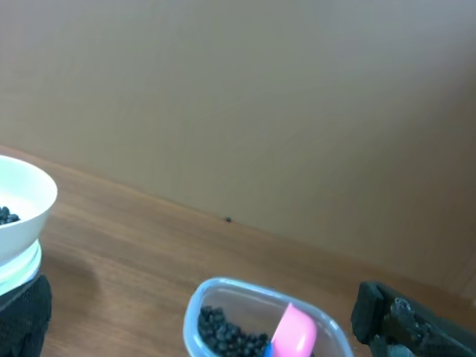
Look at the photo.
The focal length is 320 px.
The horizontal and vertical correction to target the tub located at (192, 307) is two centimetres to the left and sixteen centimetres down.
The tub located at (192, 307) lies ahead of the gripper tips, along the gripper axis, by fifteen centimetres.
